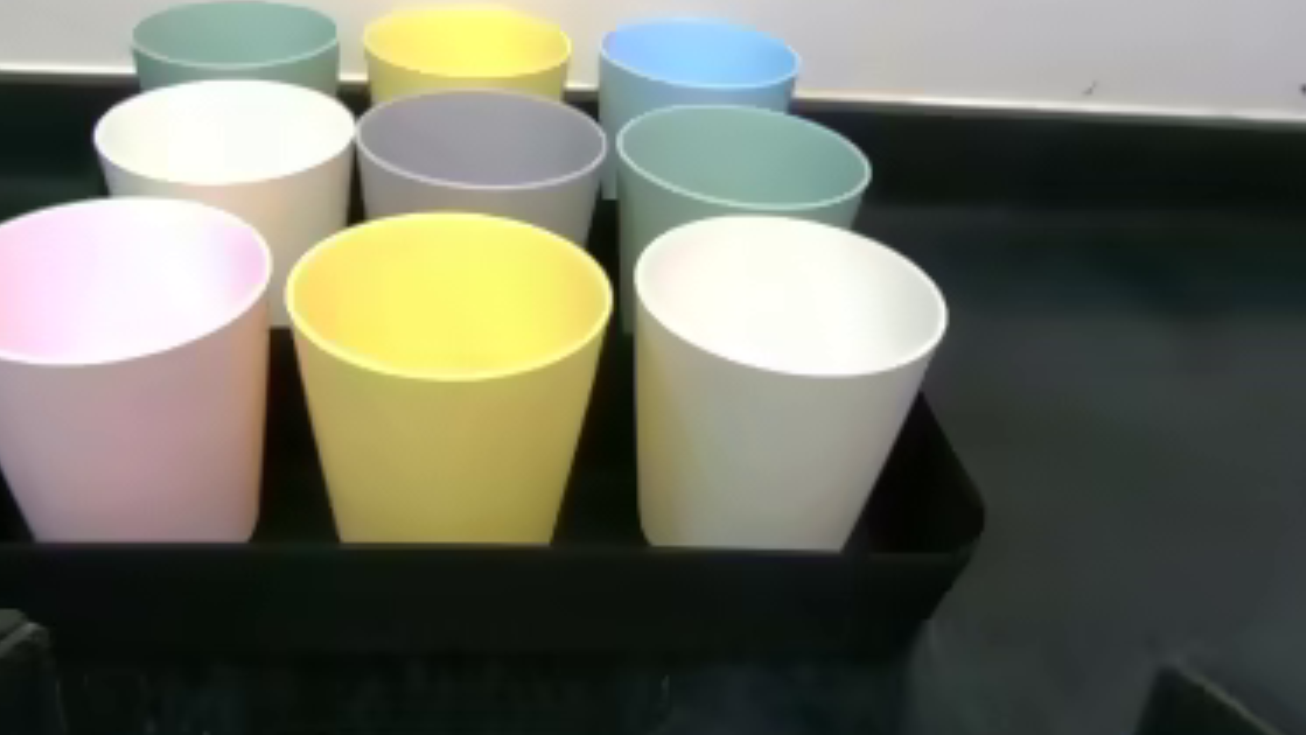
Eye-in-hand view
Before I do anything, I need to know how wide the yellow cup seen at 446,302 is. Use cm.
About 6.5 centimetres.
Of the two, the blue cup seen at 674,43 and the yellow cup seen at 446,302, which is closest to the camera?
The yellow cup.
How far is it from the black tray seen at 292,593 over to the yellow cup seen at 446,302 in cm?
About 8.3 centimetres.
